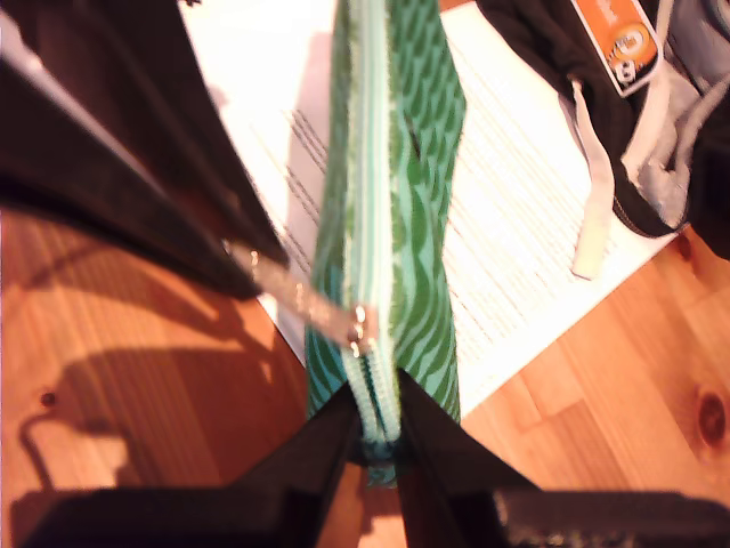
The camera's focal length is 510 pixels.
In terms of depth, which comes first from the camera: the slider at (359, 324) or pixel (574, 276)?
the slider at (359, 324)

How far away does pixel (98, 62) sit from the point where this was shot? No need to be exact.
approximately 97 millimetres

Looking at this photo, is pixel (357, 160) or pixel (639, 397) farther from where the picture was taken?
pixel (639, 397)

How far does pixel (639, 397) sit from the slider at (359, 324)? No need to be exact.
approximately 243 millimetres

